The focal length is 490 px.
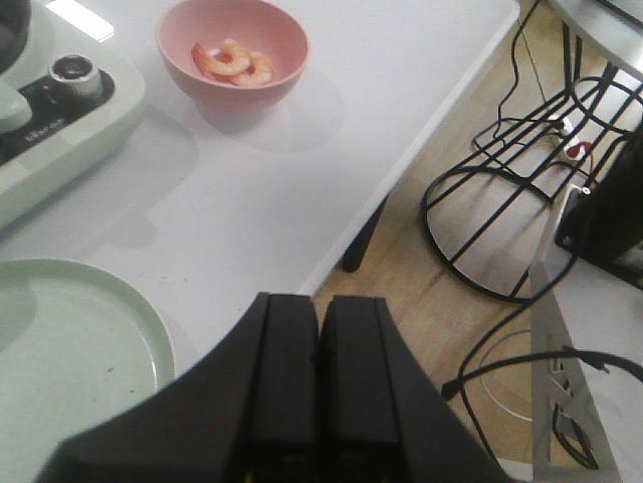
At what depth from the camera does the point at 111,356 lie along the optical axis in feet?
1.03

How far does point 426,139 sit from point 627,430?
29.6 cm

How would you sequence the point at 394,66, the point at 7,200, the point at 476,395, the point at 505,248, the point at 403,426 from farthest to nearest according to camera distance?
the point at 505,248
the point at 476,395
the point at 394,66
the point at 7,200
the point at 403,426

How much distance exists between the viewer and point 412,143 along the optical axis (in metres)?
0.49

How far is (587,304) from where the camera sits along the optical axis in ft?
1.36

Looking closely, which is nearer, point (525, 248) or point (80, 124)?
point (80, 124)

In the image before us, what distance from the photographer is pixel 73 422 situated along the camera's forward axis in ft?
0.95

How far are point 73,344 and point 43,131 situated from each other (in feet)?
0.47

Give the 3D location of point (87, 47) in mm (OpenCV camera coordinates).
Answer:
(-186, -136, 394)

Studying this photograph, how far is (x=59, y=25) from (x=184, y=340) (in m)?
0.28

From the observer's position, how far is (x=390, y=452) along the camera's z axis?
0.227 ft

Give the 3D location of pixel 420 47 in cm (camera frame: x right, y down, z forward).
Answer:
(11.6, -20.3, 58.8)

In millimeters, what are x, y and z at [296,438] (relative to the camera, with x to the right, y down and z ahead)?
(-4, 31, 71)

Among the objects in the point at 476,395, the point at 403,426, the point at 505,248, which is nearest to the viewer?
the point at 403,426

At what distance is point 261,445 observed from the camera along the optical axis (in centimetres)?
7.1

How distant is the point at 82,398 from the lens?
0.979 feet

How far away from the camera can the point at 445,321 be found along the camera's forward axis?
4.162ft

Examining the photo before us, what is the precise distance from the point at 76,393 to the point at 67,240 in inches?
4.52

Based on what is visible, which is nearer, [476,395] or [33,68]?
[33,68]

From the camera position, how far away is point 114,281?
1.082ft

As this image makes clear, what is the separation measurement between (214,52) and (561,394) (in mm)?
444

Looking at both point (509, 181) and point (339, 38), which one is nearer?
point (339, 38)

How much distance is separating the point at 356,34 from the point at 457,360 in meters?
0.90
